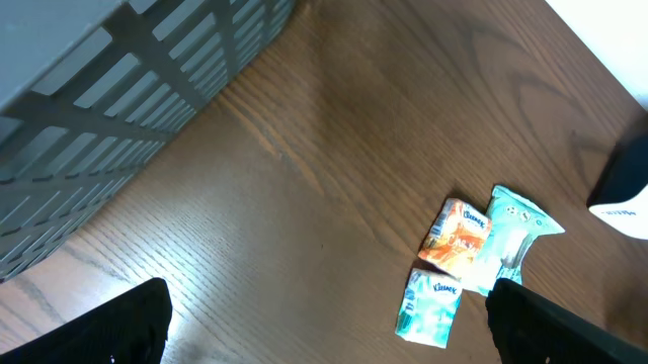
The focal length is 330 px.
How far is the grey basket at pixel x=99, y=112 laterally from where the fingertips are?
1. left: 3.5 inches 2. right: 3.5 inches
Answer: 1. left: 3.5 inches
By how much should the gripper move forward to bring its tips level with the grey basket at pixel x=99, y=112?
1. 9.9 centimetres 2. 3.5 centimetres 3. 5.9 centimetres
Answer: 3. 5.9 centimetres
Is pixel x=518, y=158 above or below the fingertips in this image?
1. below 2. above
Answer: 2. above
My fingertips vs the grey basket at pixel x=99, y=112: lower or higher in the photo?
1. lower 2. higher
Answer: 1. lower
